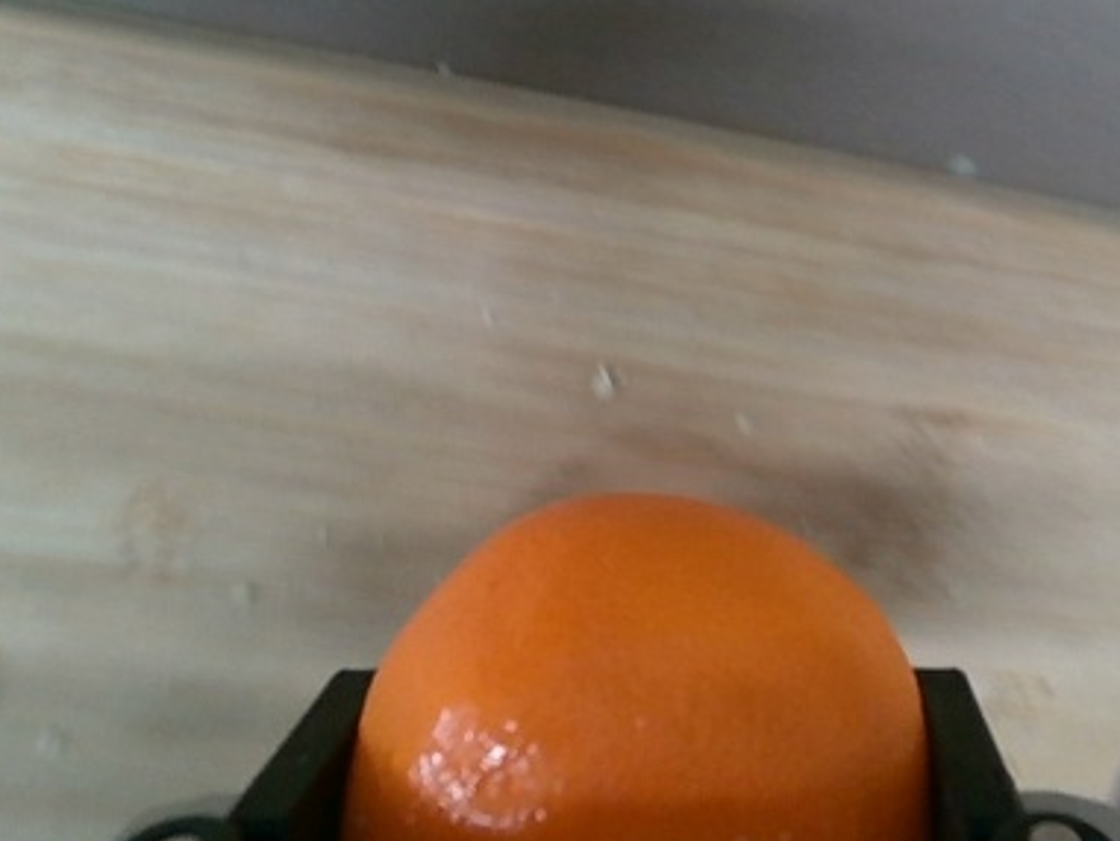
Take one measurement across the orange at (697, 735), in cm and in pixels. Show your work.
True size ≈ 6.2 cm
Edge pixels: (360, 735), (924, 735)
Size in the image = 924 − 360 = 564 px
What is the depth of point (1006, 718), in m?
0.210
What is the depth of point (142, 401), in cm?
18.0
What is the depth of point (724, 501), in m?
0.190
